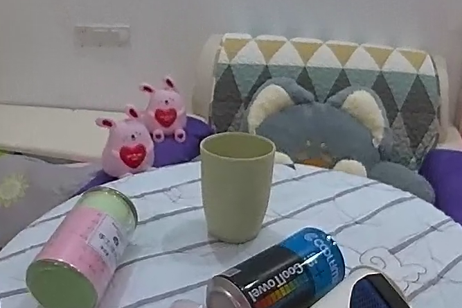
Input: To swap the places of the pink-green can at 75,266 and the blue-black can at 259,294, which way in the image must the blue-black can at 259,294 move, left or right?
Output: Left
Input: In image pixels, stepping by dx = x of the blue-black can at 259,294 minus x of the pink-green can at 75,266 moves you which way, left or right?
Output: Right
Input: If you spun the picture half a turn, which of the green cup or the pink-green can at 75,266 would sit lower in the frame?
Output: The green cup
